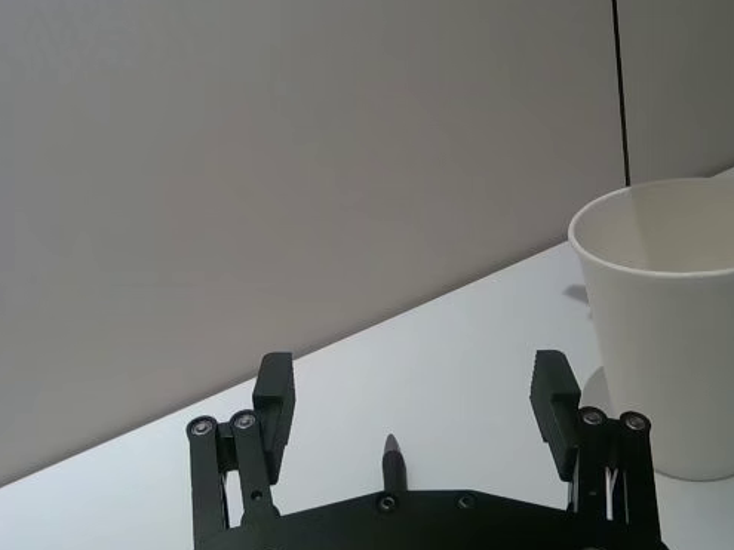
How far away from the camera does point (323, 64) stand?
36.0 cm

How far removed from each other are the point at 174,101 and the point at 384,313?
0.208 m

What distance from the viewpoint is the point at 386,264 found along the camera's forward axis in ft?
1.405

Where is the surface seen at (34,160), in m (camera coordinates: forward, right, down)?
(0.321, -0.181, -0.062)

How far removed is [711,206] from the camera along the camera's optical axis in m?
0.255

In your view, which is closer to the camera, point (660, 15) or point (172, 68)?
point (172, 68)

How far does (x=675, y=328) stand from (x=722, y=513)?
91mm

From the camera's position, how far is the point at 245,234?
1.249 ft

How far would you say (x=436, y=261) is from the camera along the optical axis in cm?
44.3

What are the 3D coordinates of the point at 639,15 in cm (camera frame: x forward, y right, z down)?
(43.3, 21.2, -20.1)

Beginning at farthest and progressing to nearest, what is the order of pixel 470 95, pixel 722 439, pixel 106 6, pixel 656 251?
pixel 470 95 → pixel 106 6 → pixel 656 251 → pixel 722 439

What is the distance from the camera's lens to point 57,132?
0.320 meters

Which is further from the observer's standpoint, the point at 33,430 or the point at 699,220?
the point at 33,430

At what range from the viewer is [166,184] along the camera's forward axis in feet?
1.154

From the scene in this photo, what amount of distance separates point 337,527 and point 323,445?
9.51 inches

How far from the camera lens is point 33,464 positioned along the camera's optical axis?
15.07 inches

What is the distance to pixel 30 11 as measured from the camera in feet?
0.970

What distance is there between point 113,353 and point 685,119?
19.22 inches

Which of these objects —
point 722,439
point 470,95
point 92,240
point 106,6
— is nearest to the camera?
point 722,439

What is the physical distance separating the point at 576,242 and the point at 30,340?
31.4 cm

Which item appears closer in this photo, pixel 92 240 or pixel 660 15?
pixel 92 240

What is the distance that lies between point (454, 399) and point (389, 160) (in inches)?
6.49

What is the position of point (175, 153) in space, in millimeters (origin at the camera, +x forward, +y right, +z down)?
(347, -113, -72)
